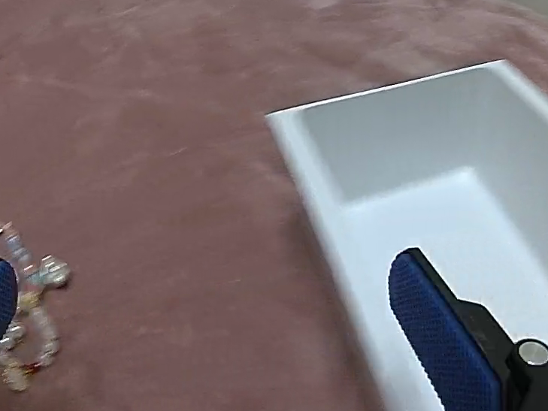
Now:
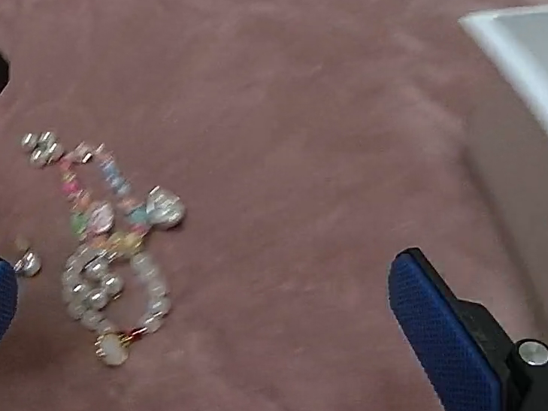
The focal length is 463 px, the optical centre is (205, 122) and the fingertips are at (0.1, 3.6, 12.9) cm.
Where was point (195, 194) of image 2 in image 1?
[78, 260]
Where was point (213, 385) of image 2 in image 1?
[88, 406]
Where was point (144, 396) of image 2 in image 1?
out of view
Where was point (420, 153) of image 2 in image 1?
[257, 220]
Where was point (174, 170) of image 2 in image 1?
[63, 240]
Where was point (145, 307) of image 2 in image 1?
[40, 347]
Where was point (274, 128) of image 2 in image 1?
[141, 202]
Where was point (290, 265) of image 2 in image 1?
[145, 314]
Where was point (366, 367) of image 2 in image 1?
[197, 392]
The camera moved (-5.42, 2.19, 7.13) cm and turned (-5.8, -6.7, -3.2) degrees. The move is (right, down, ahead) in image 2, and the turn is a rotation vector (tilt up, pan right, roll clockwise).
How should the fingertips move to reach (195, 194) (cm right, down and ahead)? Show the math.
Same point in image 1: (78, 260)
Lens distortion: too large to triangulate
Depth by eye ≈ 26.5 cm
Right of the camera = (x - centre x) · depth / focal length = (195 - 205) · 26.5 / 463 = -0.6 cm
Down from the camera = (y - centre y) · depth / focal length = (194 - 122) · 26.5 / 463 = 4.1 cm
Offset = (right, down, depth) - fingertips = (-0.6, 4.1, 26.5) - (0.1, 3.6, 12.9) = (-0.7, 0.5, 13.6) cm
Between the fingers? no
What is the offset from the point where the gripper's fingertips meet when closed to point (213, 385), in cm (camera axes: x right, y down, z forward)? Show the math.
Same point in image 1: (88, 406)
Lens distortion: too large to triangulate
Depth by eye ≈ 18.2 cm
Right of the camera ≈ 0.4 cm
Down from the camera ≈ 11.7 cm
Offset = (right, down, depth) - fingertips = (0.4, 11.7, 18.2) - (0.1, 3.6, 12.9) = (0.3, 8.1, 5.3) cm
Between the fingers? no
